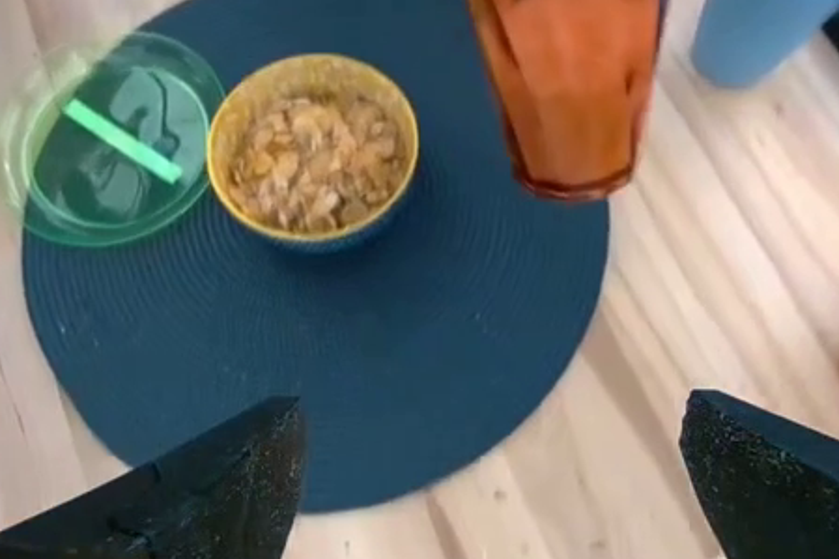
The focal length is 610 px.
the small blue cup at (770, 17) axial distance ahead of gripper = 29 cm
L/R of the small blue cup at (770, 17) w.r.t. gripper = right
EE vertical move in image to aim at the small blue cup at (770, 17) = up
